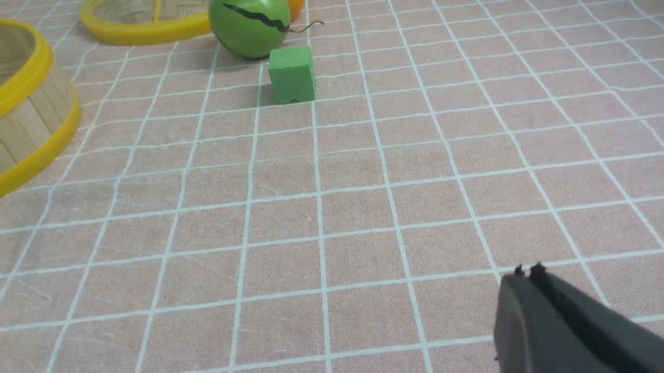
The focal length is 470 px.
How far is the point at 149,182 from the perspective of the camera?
1.141 ft

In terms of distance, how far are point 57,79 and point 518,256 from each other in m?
0.381

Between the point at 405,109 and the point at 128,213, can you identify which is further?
the point at 405,109

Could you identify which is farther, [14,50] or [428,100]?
[14,50]

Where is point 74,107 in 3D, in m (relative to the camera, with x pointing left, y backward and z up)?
(0.231, -0.410, 0.076)

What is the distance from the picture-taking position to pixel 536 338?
0.278ft

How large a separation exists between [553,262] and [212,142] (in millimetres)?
262

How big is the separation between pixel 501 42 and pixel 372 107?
159 mm

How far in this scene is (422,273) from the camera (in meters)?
0.269

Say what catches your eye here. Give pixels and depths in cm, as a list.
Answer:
- green cube [292,73]: 38.9 cm

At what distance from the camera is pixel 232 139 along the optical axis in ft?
1.242

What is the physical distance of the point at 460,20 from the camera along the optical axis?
49.4 centimetres

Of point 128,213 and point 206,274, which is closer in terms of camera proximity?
point 206,274

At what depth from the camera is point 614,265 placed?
0.262 m

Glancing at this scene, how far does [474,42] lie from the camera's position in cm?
45.9

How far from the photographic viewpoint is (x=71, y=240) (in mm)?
313

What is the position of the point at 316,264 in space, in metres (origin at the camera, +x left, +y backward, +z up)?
(0.015, -0.281, -0.041)

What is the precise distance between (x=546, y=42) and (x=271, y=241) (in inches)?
12.95
